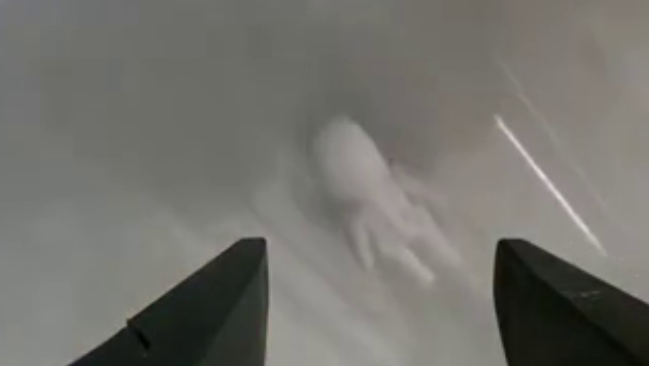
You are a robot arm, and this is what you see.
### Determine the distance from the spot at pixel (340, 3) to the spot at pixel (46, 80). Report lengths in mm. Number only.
50

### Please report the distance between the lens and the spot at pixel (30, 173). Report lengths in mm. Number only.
116

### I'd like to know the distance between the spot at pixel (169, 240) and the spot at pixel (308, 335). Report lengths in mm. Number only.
35

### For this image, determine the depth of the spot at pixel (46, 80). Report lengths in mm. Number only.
111

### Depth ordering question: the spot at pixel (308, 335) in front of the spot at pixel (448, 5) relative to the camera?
nope

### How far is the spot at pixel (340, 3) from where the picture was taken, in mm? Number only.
114

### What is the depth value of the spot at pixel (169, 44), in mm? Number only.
112

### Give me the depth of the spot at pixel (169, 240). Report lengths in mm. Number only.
125

